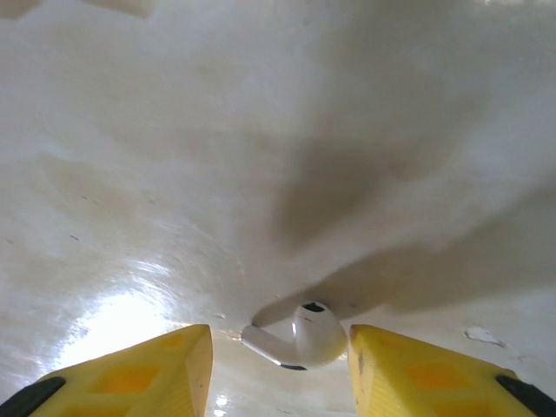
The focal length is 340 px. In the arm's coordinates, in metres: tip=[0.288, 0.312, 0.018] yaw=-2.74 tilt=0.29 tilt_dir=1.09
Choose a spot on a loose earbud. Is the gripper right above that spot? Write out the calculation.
Loose earbud: at (300, 337)
Spot straight below the gripper: (280, 340)
Offset right in the image: about 0.006 m
Offset up in the image: about 0.003 m
Image right, in the arm's axes = (cos(yaw), sin(yaw)) = (cos(-2.74), sin(-2.74)) = (-0.920, -0.391)
Image up, in the arm's axes = (-sin(yaw), cos(yaw)) = (0.391, -0.920)
Move = offset right * image right + offset up * image up = 0.006 * (-0.920, -0.391) + 0.003 * (0.391, -0.920) = (-0.004, -0.005) m
Target = tip + move = (0.288, 0.312) + (-0.004, -0.005) = (0.284, 0.307) m
Distance to move = sqrt((-0.004)^2 + (-0.005)^2) = 0.006 m
Lined up (within 0.02 m)? 0.006 < 0.02, so yes
